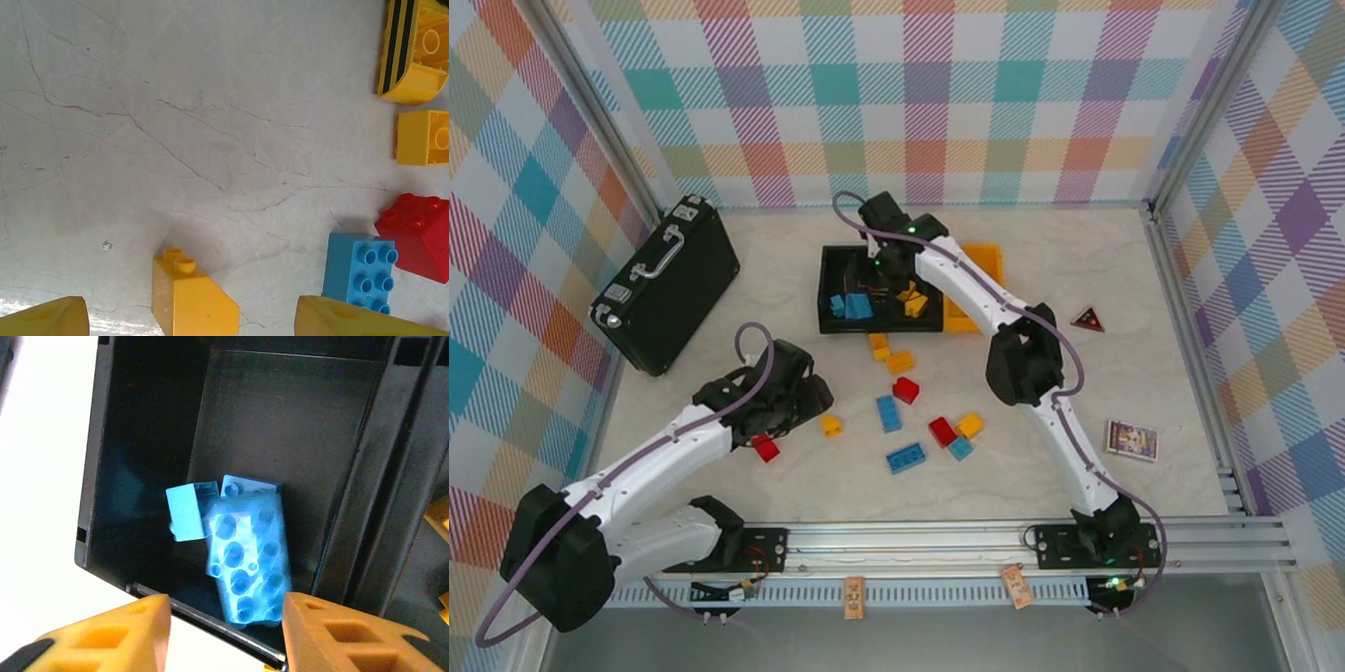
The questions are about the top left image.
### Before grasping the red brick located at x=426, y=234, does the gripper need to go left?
Nope.

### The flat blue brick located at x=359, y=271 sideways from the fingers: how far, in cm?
Right by 9.5 cm.

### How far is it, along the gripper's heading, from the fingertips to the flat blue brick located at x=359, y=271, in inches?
3.3 in.

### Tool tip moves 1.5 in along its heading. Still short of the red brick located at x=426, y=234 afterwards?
Yep.

